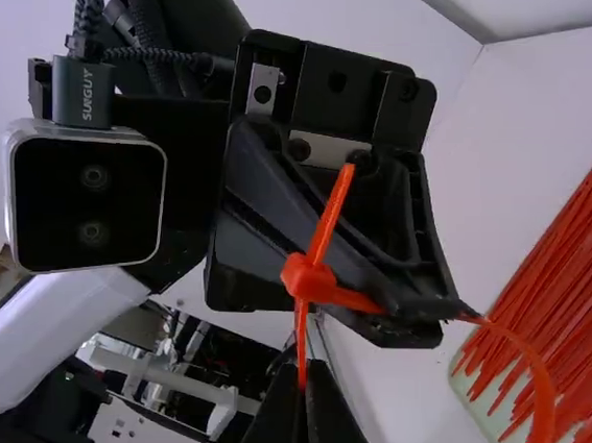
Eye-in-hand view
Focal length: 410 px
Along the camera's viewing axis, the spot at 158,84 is 19.6 centimetres out.
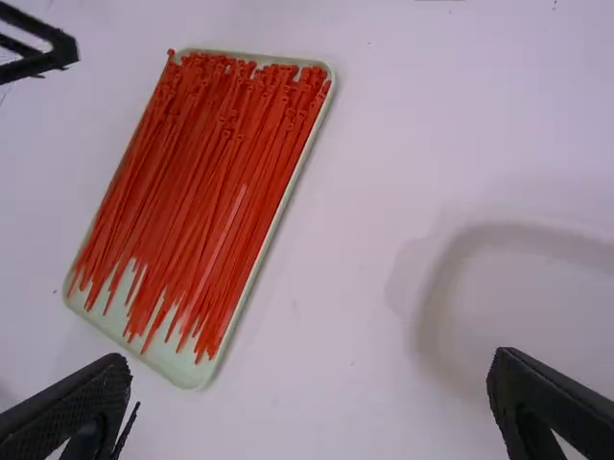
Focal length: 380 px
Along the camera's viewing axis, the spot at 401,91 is 37.4 centimetres out.
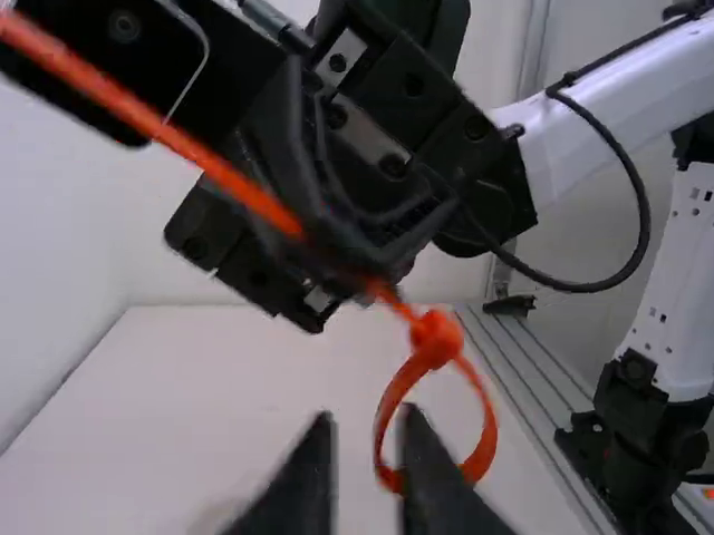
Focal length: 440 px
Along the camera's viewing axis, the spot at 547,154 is 24.6 centimetres out.
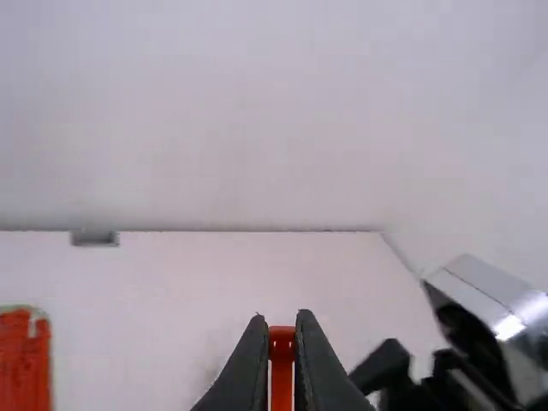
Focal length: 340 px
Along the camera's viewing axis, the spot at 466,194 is 87.4 centimetres out.
